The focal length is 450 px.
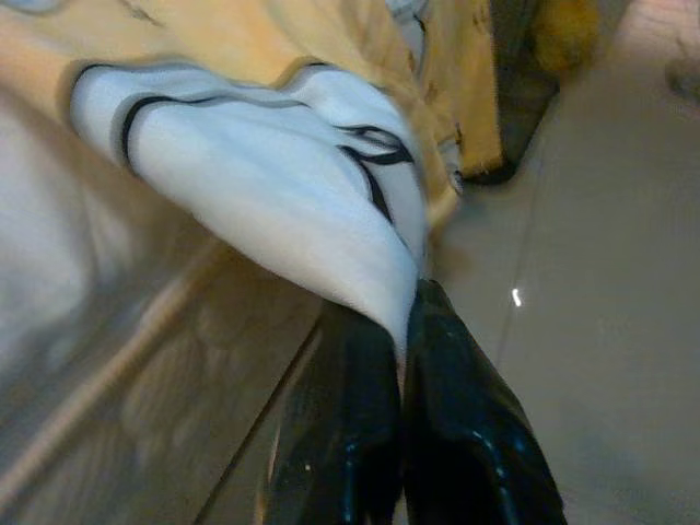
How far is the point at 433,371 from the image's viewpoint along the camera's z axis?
0.07m

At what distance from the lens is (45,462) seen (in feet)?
0.65

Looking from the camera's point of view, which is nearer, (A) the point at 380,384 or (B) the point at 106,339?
(A) the point at 380,384

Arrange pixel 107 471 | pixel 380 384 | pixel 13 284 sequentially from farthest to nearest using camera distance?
1. pixel 107 471
2. pixel 13 284
3. pixel 380 384

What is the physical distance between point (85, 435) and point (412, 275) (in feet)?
0.68

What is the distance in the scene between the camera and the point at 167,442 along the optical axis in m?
0.28

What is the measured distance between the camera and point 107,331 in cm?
21.3

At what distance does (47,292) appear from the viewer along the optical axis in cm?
19.1

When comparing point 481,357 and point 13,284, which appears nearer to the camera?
point 481,357

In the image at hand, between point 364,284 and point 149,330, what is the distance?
0.652 feet

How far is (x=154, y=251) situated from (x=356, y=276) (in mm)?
189

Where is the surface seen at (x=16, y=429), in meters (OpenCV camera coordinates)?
(-0.142, 0.069, 0.186)

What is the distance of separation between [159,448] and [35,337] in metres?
0.12

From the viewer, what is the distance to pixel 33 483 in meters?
0.20

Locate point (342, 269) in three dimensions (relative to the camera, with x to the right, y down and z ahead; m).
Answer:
(-0.002, 0.001, 0.073)

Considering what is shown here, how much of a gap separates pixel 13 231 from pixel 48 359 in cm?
5.7

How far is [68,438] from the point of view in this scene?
0.20 m

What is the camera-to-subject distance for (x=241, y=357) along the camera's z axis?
345 millimetres

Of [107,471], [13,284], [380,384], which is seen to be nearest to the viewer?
[380,384]

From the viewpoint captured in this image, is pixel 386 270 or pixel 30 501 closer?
pixel 386 270

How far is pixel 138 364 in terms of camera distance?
0.761 feet

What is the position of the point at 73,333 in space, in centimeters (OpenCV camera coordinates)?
(-12.7, 3.1, 20.0)

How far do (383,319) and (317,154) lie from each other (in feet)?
0.13
